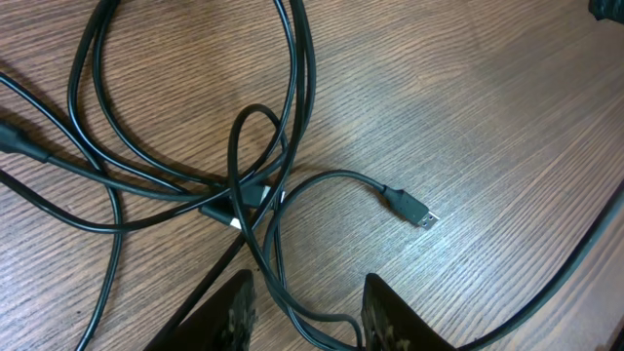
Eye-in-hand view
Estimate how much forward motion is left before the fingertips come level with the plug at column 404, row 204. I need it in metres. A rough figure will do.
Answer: About 0.11 m.
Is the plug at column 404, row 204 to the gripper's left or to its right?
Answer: Right.
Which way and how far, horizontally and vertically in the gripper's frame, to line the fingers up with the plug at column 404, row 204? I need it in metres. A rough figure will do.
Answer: Right by 0.06 m and down by 0.04 m.
